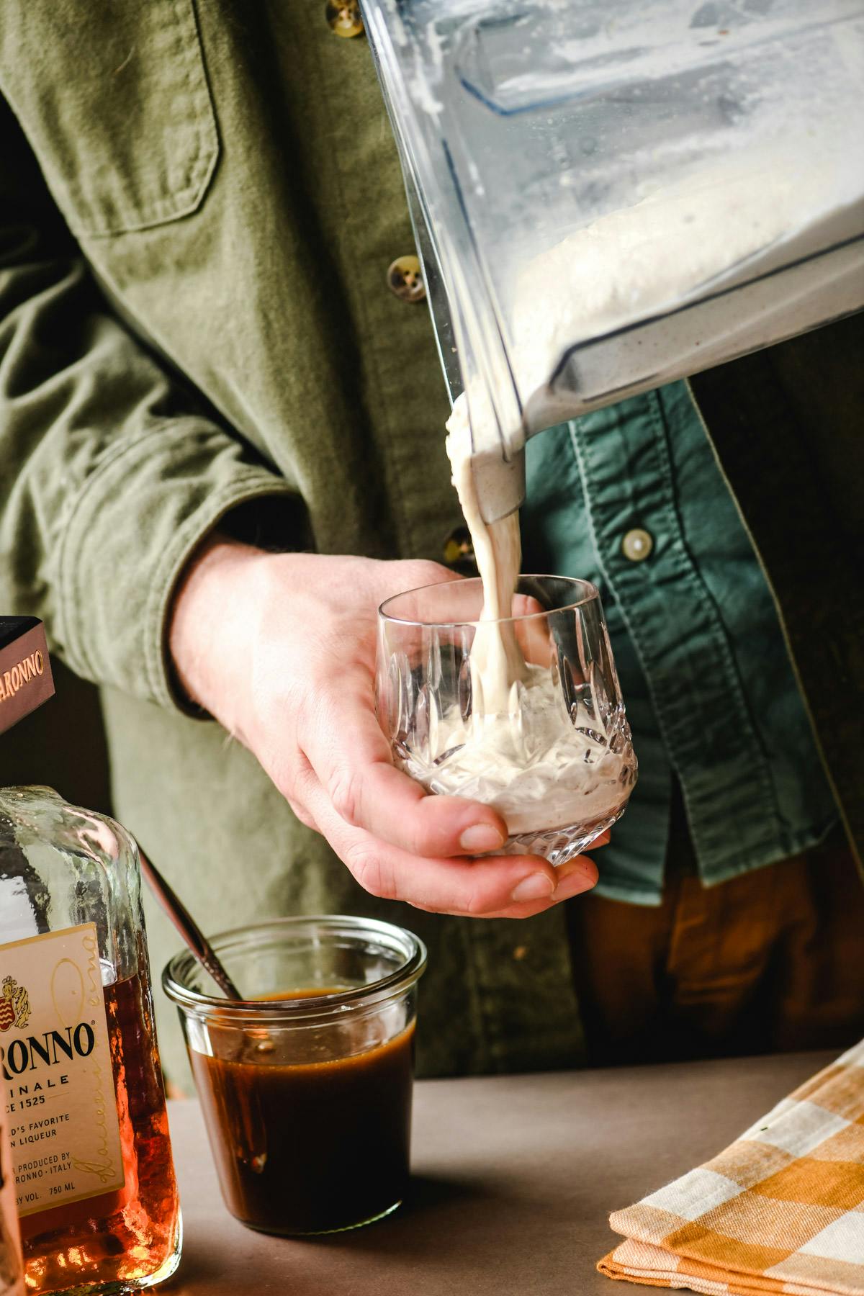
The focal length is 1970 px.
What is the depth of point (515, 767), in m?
0.60
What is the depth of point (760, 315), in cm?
54.5
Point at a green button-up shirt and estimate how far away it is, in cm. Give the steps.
Pixel: (679, 639)
Edge pixels: (609, 410), (749, 868)
Size in pixels = sqrt((749 - 609)^2 + (868 - 410)^2) = 479 px
Actual size: about 19.0 cm
Distance from the camera = focal length * actual size / size in pixels = 1970 * 19.0 / 479 = 78.1 cm
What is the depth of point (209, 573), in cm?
73.3
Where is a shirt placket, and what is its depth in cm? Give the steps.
Pixel: (675, 633)
Edge pixels: (605, 411), (745, 866)
Size in pixels = sqrt((745 - 605)^2 + (866 - 411)^2) = 476 px
Actual size: about 18.8 cm
Distance from the camera = focal length * actual size / size in pixels = 1970 * 18.8 / 476 = 77.8 cm
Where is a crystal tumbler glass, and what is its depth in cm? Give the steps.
Pixel: (515, 723)
Edge pixels: (410, 591), (609, 824)
Size in pixels = sqrt((609 - 410)^2 + (824 - 591)^2) = 306 px
Actual size: about 9.4 cm
Distance from the camera = focal length * actual size / size in pixels = 1970 * 9.4 / 306 = 60.5 cm
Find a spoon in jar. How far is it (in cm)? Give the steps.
Pixel: (188, 928)
Edge pixels: (139, 847), (236, 998)
Size in pixels = sqrt((236 - 139)^2 + (998 - 847)^2) = 179 px
Actual size: about 6.0 cm
Distance from the camera = focal length * actual size / size in pixels = 1970 * 6.0 / 179 = 66.0 cm
